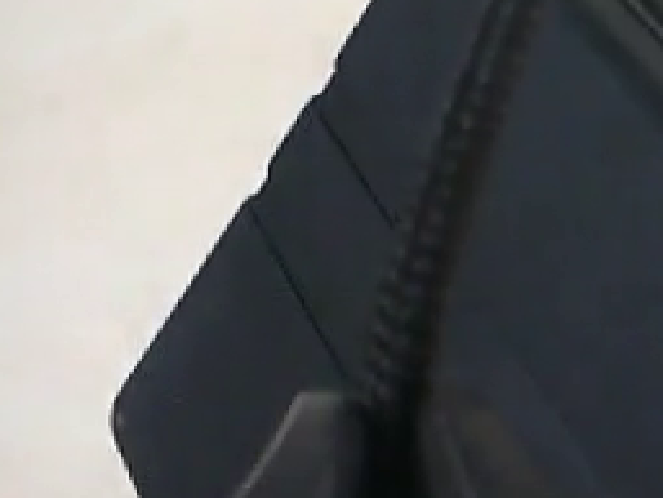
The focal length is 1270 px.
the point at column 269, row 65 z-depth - 0.468 meters
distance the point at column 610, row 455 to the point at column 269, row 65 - 0.245 meters
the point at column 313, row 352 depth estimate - 0.342 meters
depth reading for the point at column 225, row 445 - 0.370 meters
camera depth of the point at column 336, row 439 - 0.104 meters
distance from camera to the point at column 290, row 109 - 0.457 meters
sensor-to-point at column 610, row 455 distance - 0.265 meters
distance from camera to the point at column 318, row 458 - 0.101 meters
